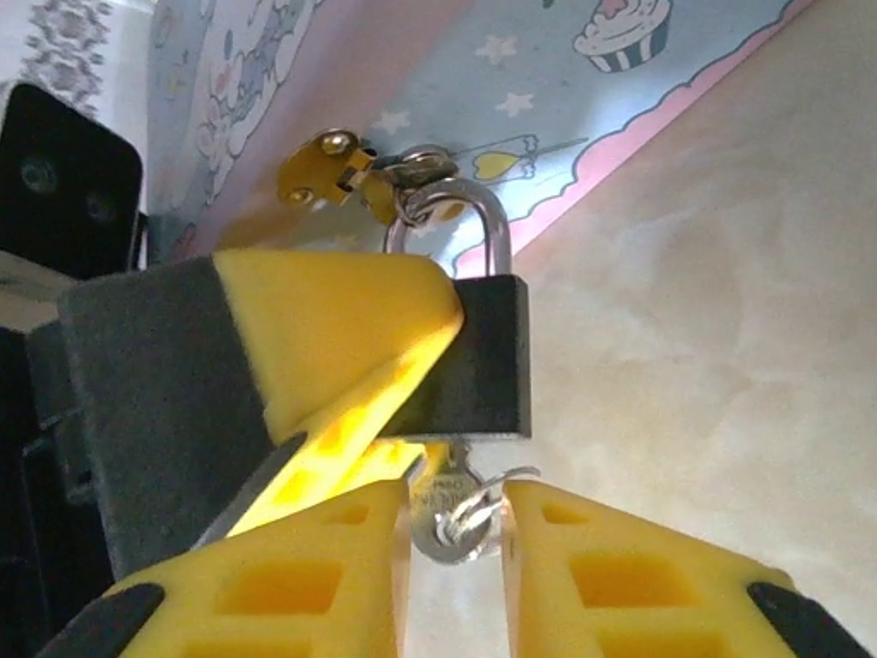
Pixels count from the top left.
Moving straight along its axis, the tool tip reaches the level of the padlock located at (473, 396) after 2.4 cm.
